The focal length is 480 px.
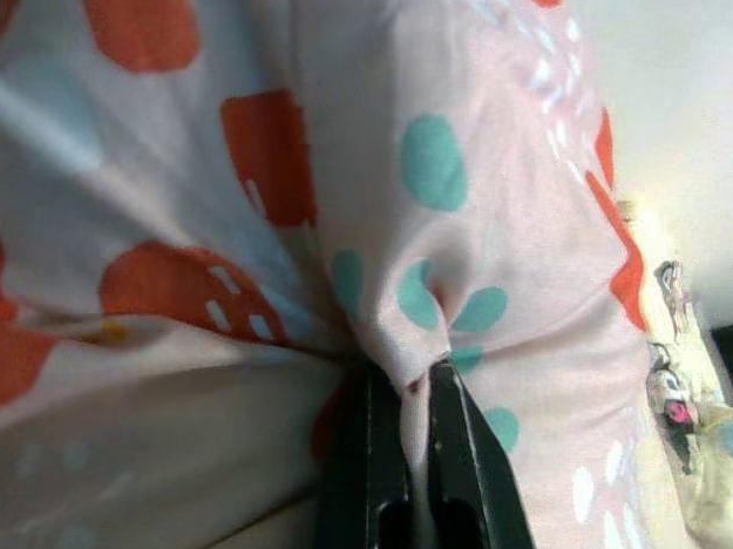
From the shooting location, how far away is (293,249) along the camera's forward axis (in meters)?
0.092

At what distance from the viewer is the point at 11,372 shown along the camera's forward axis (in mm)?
83

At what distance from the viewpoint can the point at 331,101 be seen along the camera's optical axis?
78mm

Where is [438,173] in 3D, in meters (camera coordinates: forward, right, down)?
(0.073, 0.011, -0.016)

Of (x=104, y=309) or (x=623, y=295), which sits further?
(x=623, y=295)

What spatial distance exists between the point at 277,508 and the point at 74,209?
0.063 metres

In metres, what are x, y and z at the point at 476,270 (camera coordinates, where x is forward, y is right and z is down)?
(0.088, 0.020, -0.001)

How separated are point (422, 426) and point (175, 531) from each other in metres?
0.045

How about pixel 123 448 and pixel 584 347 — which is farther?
pixel 584 347

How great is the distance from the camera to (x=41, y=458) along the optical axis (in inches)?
3.28

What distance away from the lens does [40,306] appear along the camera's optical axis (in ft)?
0.288

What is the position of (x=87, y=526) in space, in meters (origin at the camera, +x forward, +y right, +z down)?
(0.081, -0.048, 0.043)

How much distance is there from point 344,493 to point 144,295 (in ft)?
0.169

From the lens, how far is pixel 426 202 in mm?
74

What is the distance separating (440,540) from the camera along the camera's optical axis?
0.231 ft

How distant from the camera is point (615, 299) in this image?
0.127 metres

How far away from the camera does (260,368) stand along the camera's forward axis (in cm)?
9.2

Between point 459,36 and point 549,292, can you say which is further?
point 549,292

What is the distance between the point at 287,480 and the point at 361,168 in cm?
5.6

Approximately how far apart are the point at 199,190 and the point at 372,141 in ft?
0.110

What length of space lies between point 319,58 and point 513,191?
0.134ft
